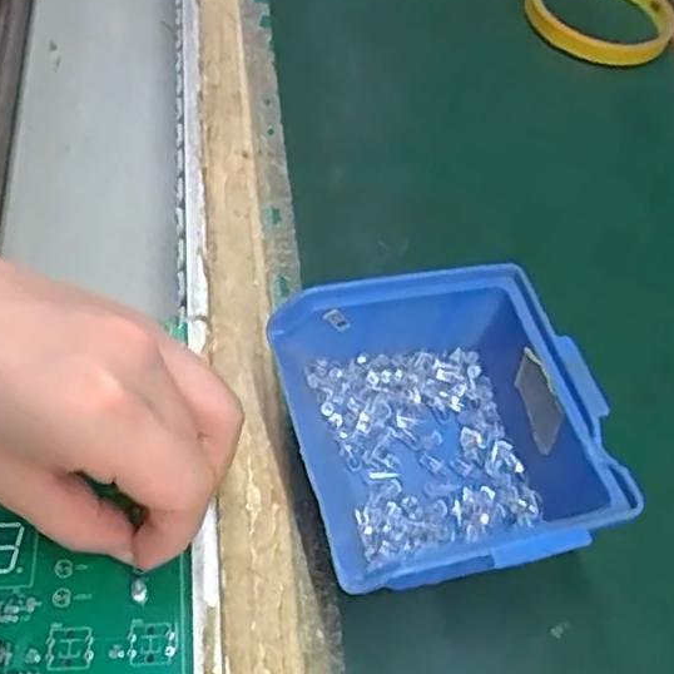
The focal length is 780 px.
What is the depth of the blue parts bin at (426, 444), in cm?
27.1
